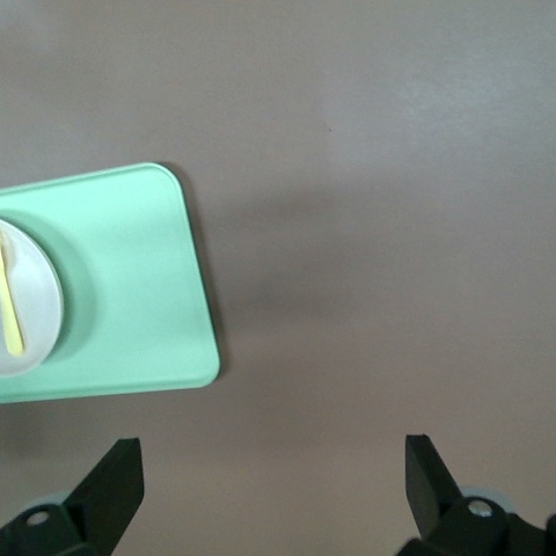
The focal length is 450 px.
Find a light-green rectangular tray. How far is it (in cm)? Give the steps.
Location: (111, 228)
Endpoints: (48, 182), (87, 395)
Span in pixels = √((87 - 48)² + (395 - 182)²) = 217 px
True span ≈ 26.9 cm
Depth = focal length · true span / span in pixels = 450 · 26.9 / 217 = 55.8 cm
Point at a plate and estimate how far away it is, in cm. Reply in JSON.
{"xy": [31, 275], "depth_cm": 53.6}
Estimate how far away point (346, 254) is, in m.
0.48
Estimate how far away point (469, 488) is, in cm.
53.5
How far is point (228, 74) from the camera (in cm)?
45.0
